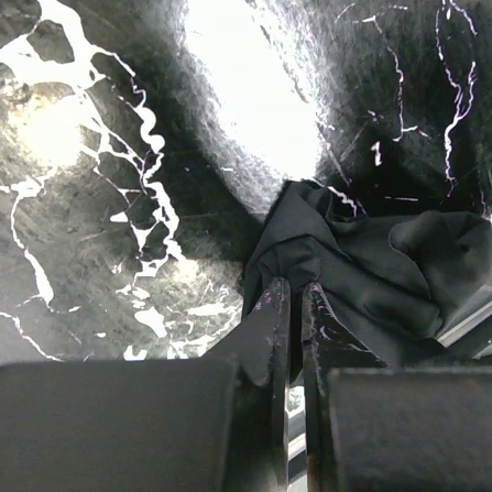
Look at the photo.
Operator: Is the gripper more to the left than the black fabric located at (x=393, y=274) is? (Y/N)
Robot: Y
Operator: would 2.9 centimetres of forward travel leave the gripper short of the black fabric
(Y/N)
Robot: N
